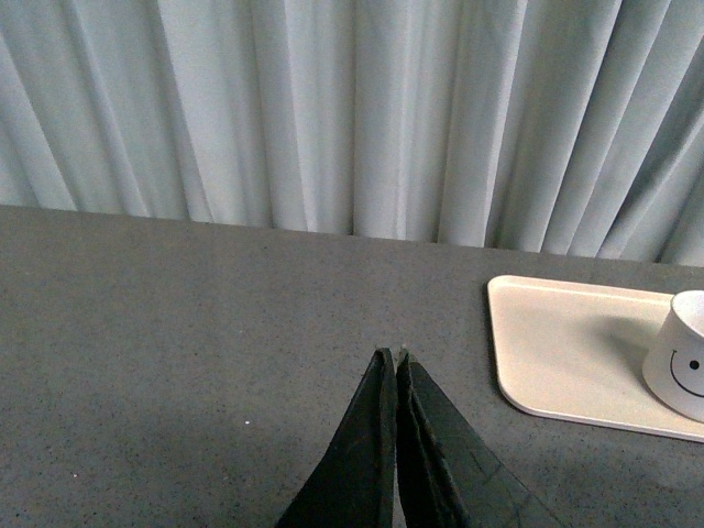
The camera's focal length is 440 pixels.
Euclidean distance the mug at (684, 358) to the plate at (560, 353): 11.5 centimetres.
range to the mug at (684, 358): 37.7 centimetres.
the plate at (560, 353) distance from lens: 47.1 centimetres.
